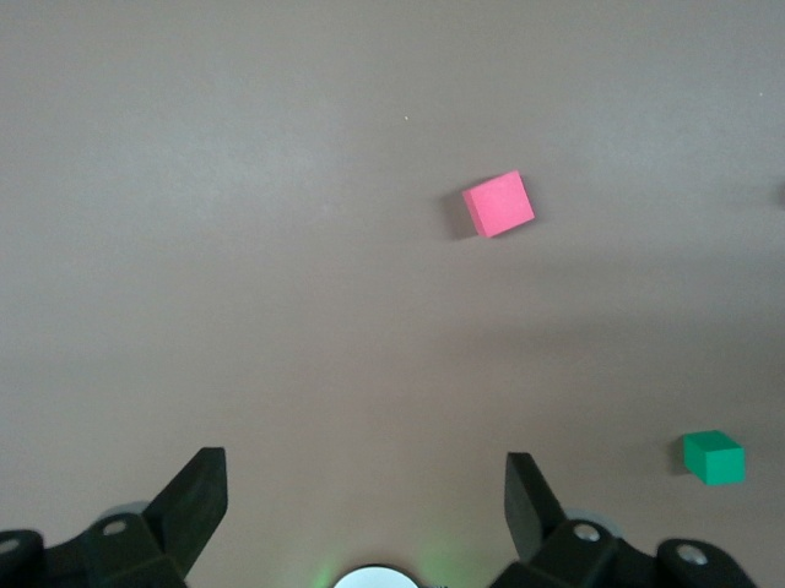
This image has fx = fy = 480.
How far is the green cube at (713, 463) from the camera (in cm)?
64.3
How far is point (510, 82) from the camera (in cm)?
57.7
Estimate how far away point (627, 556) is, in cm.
10.3
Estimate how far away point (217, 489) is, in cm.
14.5
